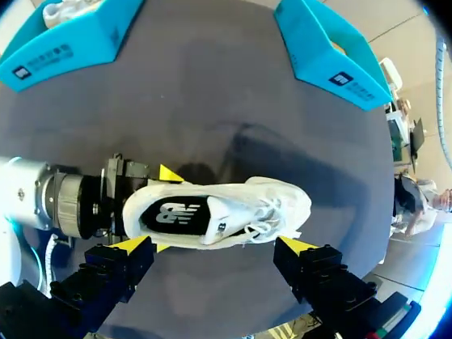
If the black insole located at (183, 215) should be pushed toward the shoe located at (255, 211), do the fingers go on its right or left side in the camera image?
Left
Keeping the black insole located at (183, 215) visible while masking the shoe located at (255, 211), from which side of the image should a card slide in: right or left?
Right
